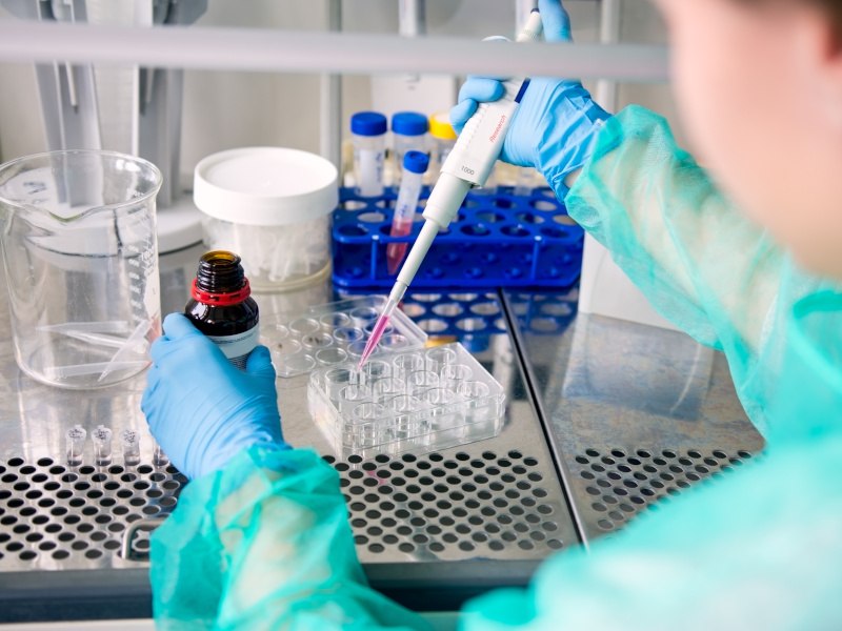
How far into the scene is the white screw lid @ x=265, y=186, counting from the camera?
roughly 1.35 meters
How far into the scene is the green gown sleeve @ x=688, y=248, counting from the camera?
roughly 1.13 meters
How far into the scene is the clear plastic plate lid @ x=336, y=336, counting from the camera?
roughly 1.28 meters
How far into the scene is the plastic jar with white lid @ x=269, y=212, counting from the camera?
roughly 1.31 meters
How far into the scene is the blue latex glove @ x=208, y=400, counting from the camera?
roughly 1.04 meters
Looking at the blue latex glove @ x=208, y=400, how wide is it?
roughly 0.09 meters
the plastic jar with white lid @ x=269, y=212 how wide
roughly 0.11 meters
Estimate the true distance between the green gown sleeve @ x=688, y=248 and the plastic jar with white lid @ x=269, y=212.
roughly 0.36 meters
